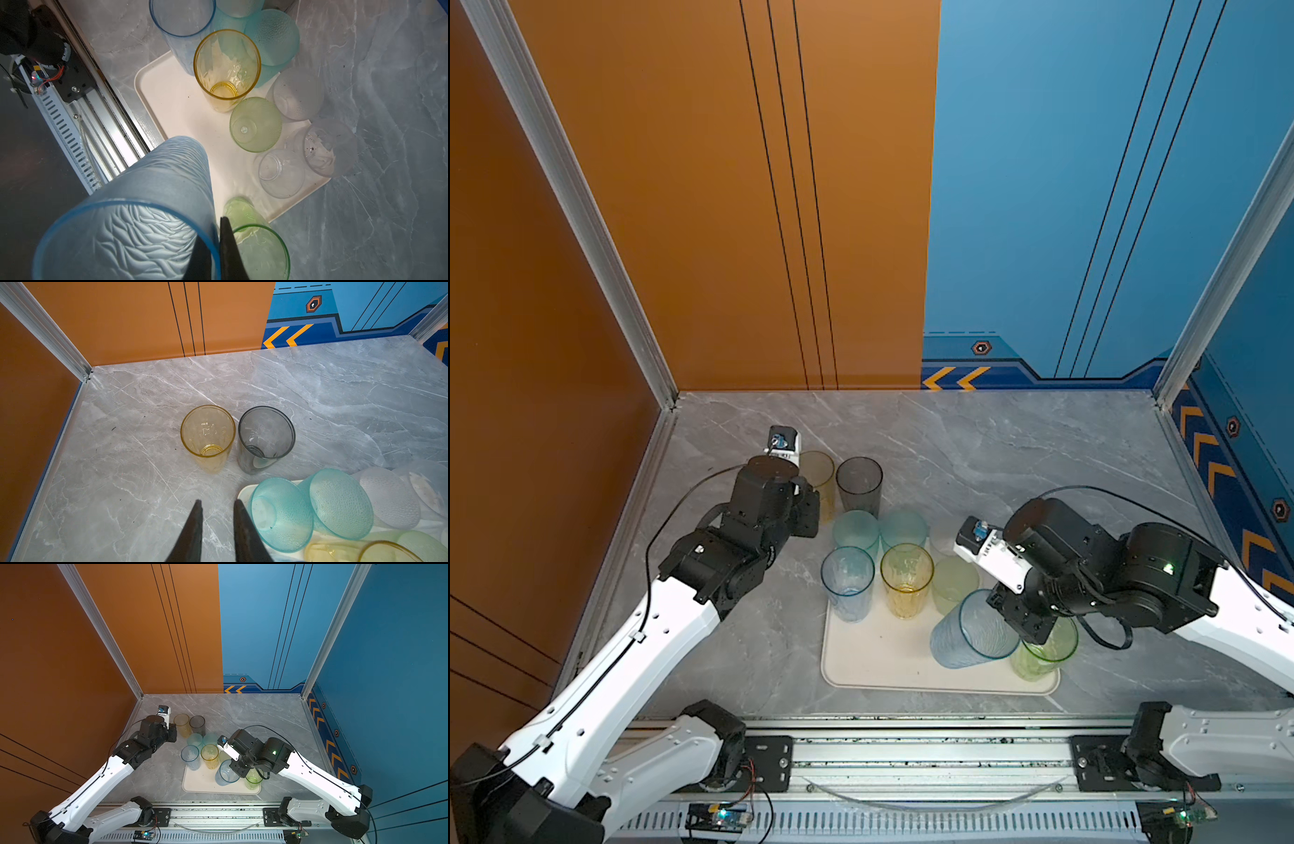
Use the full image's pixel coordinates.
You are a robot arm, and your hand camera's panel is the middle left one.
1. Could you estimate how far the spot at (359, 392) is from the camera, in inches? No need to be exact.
17in
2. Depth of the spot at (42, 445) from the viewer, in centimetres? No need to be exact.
39cm
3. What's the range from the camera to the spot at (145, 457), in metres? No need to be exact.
0.36m
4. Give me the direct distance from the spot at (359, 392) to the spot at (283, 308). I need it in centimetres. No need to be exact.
32cm
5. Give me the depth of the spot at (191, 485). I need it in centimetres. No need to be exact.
33cm
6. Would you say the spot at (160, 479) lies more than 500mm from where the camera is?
no
